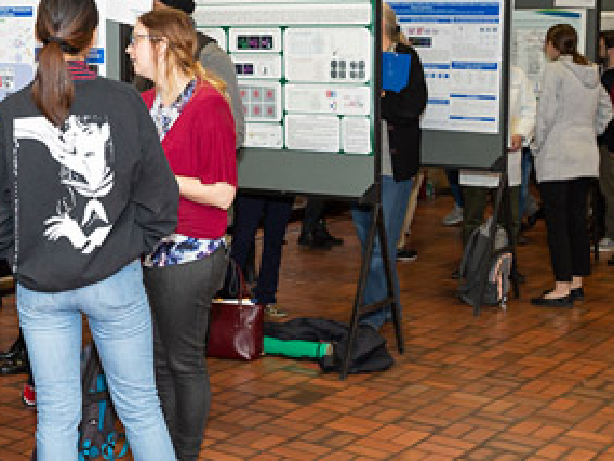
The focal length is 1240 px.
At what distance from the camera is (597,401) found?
551 centimetres

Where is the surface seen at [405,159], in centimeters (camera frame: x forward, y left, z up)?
(648, -50, 37)

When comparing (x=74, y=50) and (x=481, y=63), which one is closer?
(x=74, y=50)

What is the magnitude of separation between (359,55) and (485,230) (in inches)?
74.5

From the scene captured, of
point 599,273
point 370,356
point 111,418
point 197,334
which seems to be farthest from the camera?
point 599,273

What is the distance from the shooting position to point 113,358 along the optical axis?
131 inches

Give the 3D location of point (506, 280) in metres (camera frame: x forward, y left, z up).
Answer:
(7.30, -1.14, -0.29)

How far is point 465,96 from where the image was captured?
696 cm

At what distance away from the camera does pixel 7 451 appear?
4566 mm

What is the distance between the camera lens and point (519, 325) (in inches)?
272

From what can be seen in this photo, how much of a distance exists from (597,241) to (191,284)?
6.11m

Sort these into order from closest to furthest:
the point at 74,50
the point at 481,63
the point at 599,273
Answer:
the point at 74,50
the point at 481,63
the point at 599,273

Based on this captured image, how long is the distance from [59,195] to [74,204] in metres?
0.05

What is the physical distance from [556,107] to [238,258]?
2.05 metres

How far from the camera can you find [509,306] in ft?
24.3

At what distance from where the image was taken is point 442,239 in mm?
9694

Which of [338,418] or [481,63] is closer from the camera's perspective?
[338,418]

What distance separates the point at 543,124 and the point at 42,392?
15.2 feet

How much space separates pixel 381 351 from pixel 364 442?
43.3 inches

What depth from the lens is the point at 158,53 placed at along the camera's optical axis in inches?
149

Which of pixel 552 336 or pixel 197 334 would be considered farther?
pixel 552 336

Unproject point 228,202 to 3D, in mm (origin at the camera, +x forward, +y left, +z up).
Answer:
(3750, 240, 85)

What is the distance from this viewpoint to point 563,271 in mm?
7430
